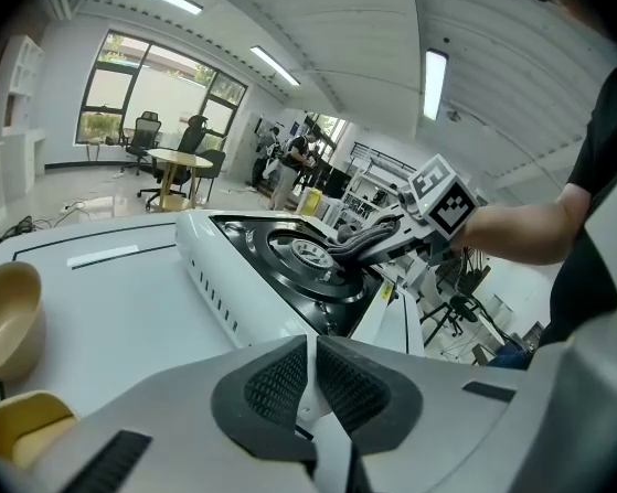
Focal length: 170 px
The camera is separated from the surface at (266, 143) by 419.1 cm.
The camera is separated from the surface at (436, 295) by 139.0 cm.
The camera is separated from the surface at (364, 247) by 26.2 cm.
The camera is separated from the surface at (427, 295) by 148.9 cm.
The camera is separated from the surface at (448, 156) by 277.5 cm.
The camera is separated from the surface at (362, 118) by 347.0 cm.
